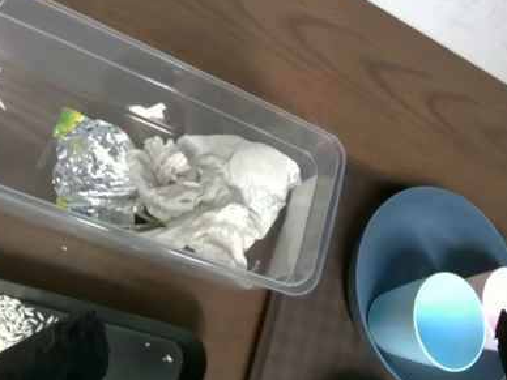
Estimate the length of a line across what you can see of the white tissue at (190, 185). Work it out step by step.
Real size: about 13.2 cm
Endpoints: (130, 165), (275, 215)
Size in pixels = sqrt((275 - 130)^2 + (215 - 165)^2) = 153 px
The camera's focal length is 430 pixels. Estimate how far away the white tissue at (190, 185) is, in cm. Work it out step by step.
Depth = focal length * real size / size in pixels = 430 * 13.2 / 153 = 37.1 cm
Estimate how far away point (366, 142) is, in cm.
48.5
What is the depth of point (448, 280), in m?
0.362
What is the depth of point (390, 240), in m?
0.442
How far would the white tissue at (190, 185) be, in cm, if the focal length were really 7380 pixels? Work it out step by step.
Depth = focal length * real size / size in pixels = 7380 * 13.2 / 153 = 636.7 cm
